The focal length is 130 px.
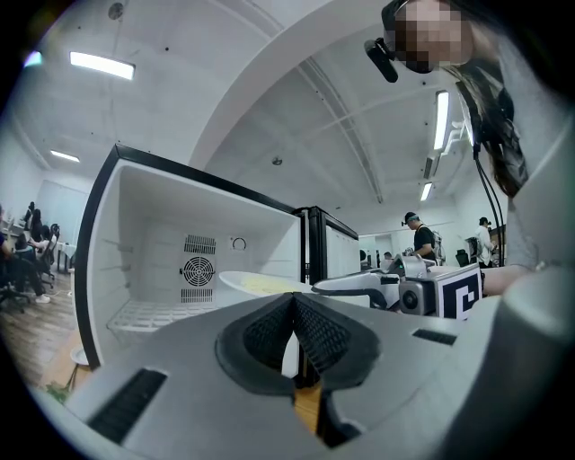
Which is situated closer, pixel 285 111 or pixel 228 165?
pixel 285 111

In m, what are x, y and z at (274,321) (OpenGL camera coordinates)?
(-0.009, -0.061, -0.079)

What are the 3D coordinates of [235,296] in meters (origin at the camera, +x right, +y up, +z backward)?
(-0.163, -0.211, -0.384)

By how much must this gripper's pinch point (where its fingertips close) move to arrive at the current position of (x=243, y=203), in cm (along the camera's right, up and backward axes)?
(-9.1, 10.1, -13.6)

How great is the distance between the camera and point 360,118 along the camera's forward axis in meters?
1.822

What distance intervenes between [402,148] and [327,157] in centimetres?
177.7

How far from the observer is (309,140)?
2.509 meters

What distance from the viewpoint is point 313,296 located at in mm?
96

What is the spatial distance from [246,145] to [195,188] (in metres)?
3.073

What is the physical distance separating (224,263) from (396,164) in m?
4.145

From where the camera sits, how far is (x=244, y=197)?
24.2 centimetres

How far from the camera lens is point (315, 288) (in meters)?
0.165

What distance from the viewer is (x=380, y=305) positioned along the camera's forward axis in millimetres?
137

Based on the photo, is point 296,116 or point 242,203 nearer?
point 242,203

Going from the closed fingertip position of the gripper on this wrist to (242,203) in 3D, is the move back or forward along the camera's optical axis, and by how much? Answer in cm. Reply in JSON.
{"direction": "forward", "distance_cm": 13.6}

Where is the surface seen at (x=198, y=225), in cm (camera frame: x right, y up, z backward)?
(-25.2, 1.0, -34.0)

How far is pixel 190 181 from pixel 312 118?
2736 millimetres

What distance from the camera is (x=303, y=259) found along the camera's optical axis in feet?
1.061

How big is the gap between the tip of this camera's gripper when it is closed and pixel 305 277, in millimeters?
216

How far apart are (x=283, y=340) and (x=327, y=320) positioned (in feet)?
0.157

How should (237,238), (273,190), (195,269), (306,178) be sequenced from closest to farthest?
(195,269) < (237,238) < (306,178) < (273,190)

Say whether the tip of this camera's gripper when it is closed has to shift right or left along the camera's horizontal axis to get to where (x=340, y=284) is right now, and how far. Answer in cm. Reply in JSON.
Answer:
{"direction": "right", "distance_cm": 5.7}

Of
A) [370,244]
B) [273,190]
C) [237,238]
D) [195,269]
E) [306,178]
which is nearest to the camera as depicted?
[195,269]

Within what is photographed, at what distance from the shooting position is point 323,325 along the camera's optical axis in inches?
2.76

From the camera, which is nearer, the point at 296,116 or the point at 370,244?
the point at 296,116

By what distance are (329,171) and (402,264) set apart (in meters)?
3.673

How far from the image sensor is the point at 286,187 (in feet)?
13.202
